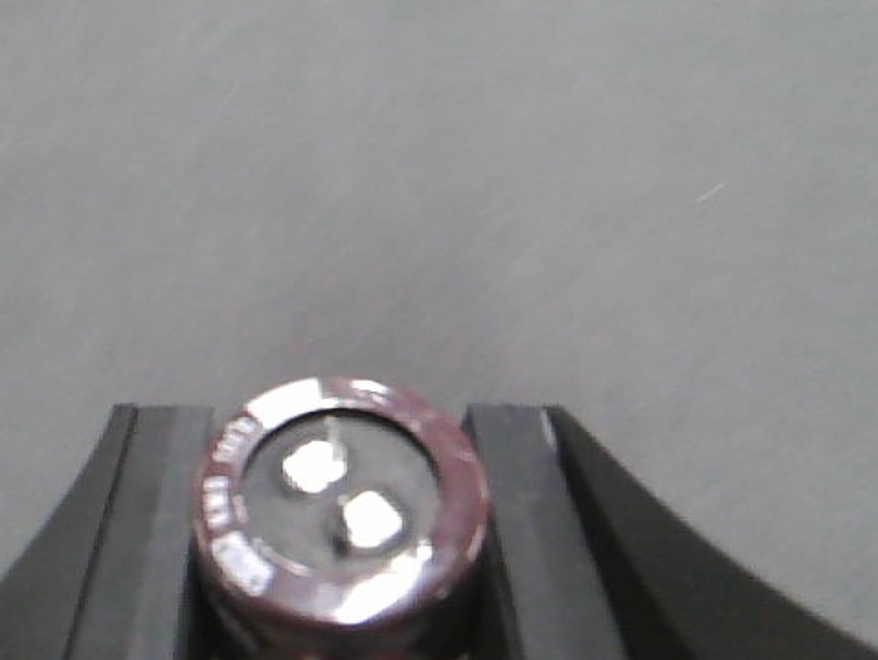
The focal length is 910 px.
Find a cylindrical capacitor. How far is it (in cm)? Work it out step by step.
Position in the image: (344, 495)
Edge pixels: (203, 467), (467, 574)
Size in pixels = √((467 − 203)² + (574 − 467)²) = 285 px
True size ≈ 2.8 cm
Depth = focal length × true size ÷ size in pixels = 910 × 2.8 ÷ 285 = 8.9 cm
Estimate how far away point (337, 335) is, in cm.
36.9
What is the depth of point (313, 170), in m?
0.42
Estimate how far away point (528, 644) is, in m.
0.08
